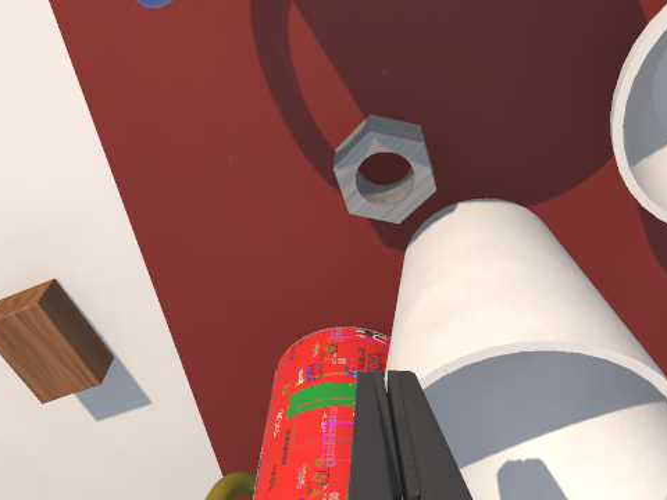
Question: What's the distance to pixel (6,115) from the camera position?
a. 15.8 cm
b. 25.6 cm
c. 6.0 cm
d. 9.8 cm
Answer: b

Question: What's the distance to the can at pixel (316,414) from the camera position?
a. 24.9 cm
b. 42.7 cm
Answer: a

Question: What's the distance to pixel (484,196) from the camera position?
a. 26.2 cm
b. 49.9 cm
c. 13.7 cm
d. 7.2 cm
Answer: a

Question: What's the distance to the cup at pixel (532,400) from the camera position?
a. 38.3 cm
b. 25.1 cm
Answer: b

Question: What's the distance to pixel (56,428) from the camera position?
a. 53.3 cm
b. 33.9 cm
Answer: b

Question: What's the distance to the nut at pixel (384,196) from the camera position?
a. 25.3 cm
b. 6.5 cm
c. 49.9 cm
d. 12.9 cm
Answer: a

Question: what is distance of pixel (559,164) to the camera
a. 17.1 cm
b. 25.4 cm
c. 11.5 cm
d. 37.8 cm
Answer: b

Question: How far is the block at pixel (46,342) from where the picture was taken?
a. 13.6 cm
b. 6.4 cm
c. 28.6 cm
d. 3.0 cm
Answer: c

